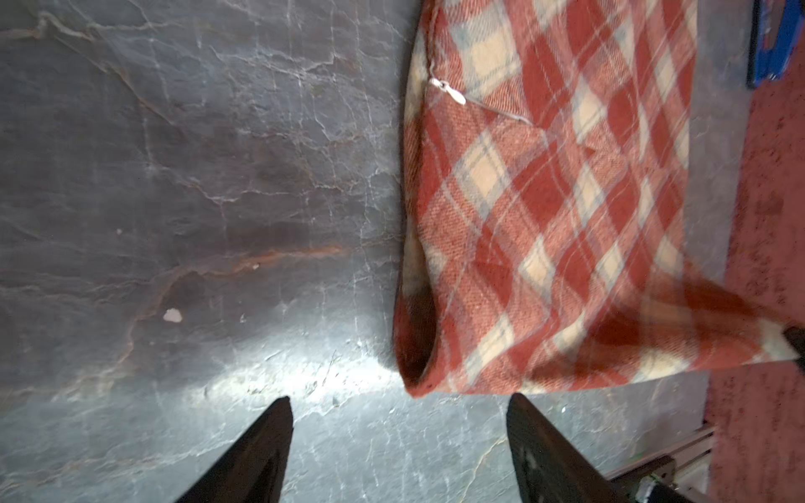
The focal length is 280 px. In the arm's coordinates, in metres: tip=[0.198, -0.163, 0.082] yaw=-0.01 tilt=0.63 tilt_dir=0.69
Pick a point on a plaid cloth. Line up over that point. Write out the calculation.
Plaid cloth: at (554, 294)
Spot straight below the gripper: (329, 336)
Offset right in the picture ≈ 0.175 m
Offset up in the picture ≈ 0.007 m
Picture right, in the arm's axes = (cos(yaw), sin(yaw)) = (cos(-0.01), sin(-0.01)) = (1.000, -0.010)
Picture up, in the arm's axes = (-sin(yaw), cos(yaw)) = (0.010, 1.000)
Move = offset right × picture right + offset up × picture up = 0.175 × (1.000, -0.010) + 0.007 × (0.010, 1.000) = (0.175, 0.005) m
New position = tip + move = (0.198, -0.163) + (0.175, 0.005) = (0.373, -0.158) m
Distance to move = √(0.175² + 0.005²) = 0.175 m
Lined up before moving (within 0.02 m)? 0.175 ≥ 0.02, so no
